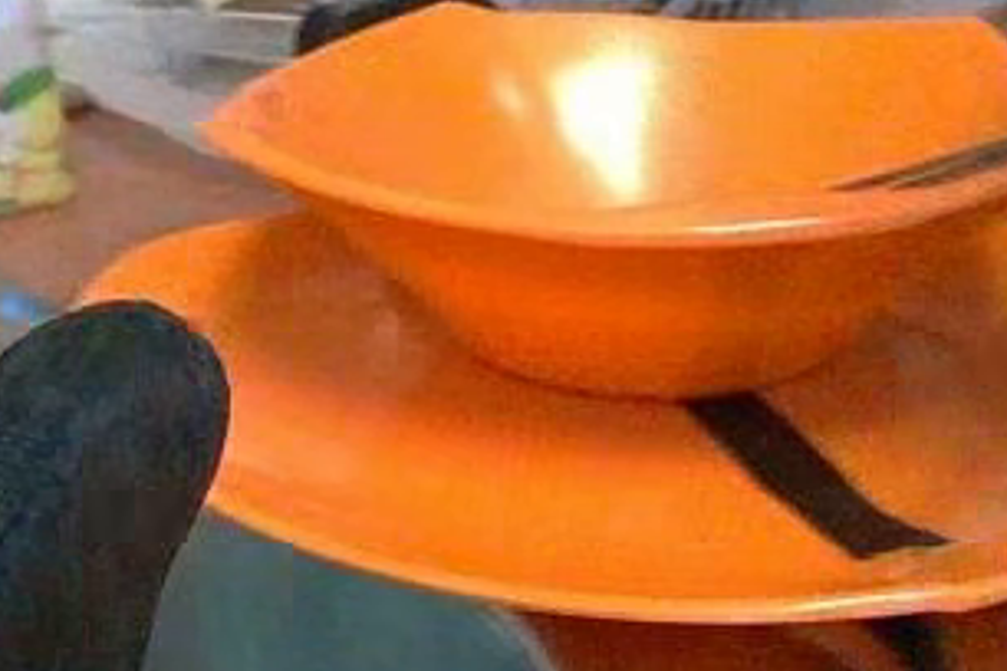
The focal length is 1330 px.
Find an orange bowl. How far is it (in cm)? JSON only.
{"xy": [587, 182], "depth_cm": 36.0}
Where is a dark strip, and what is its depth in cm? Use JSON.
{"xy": [755, 435], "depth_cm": 26.3}
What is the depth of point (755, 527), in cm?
23.0
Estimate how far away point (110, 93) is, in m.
0.500
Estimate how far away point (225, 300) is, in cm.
29.8
